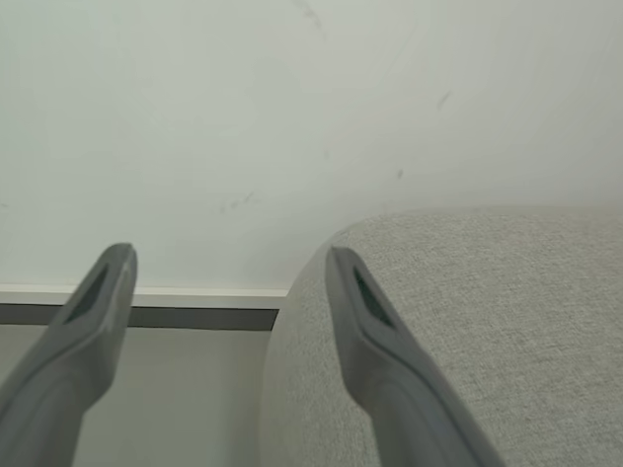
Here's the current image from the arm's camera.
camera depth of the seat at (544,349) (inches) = 9.2
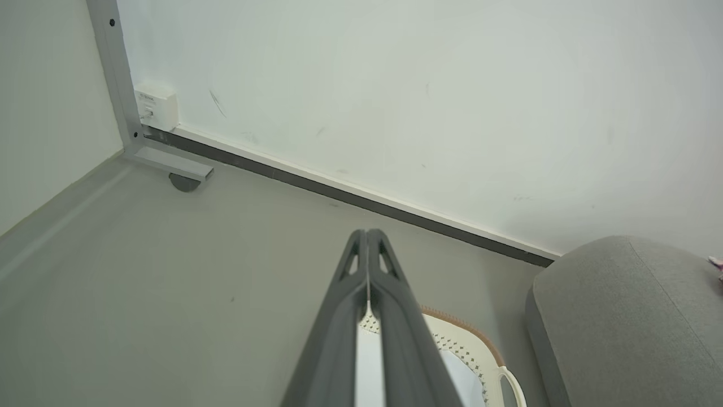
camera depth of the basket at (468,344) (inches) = 19.3
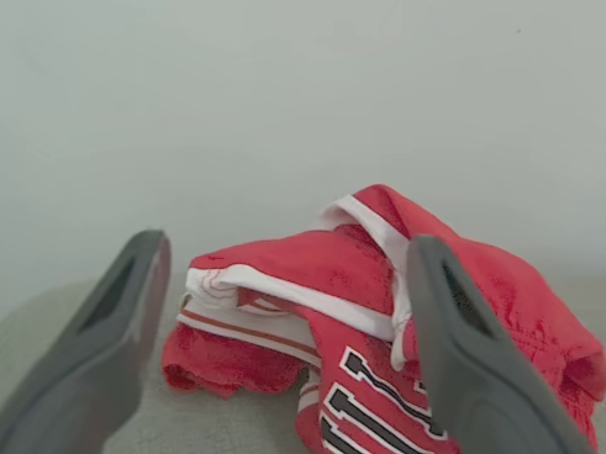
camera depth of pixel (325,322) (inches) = 10.7
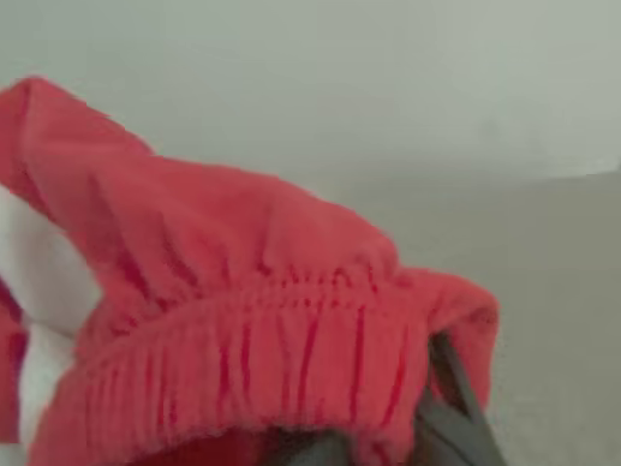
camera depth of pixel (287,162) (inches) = 25.1
